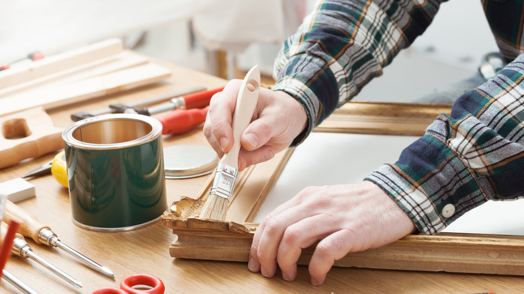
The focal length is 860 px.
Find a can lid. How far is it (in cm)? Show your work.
Location: (189, 161)
Opposite edges: (164, 162), (217, 159)
Span in the image = √((217 − 164)² + (162 − 159)²) = 53 px
Actual span ≈ 7.7 cm
Distance from the camera = focal length × actual span / span in the image = 860 × 7.7 / 53 = 124.9 cm
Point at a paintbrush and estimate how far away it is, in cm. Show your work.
Location: (232, 156)
Opposite edges: (212, 218), (256, 66)
Span in the image = √((256 − 212)² + (218 − 66)²) = 158 px
Actual span ≈ 19.7 cm
Distance from the camera = focal length × actual span / span in the image = 860 × 19.7 / 158 = 107.2 cm
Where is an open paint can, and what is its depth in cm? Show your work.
Location: (115, 171)
Opposite edges: (113, 115), (118, 230)
Span in the image = √((118 − 113)² + (230 − 115)²) = 115 px
Actual span ≈ 14.0 cm
Distance from the camera = focal length × actual span / span in the image = 860 × 14.0 / 115 = 104.7 cm
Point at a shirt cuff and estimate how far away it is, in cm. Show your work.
Location: (430, 184)
Opposite edges: (383, 165), (474, 207)
Span in the image = √((474 − 383)² + (207 − 165)²) = 100 px
Actual span ≈ 11.9 cm
Distance from the camera = focal length × actual span / span in the image = 860 × 11.9 / 100 = 102.3 cm
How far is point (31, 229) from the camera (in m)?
1.018
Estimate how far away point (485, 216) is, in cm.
105.6
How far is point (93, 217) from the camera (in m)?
1.051
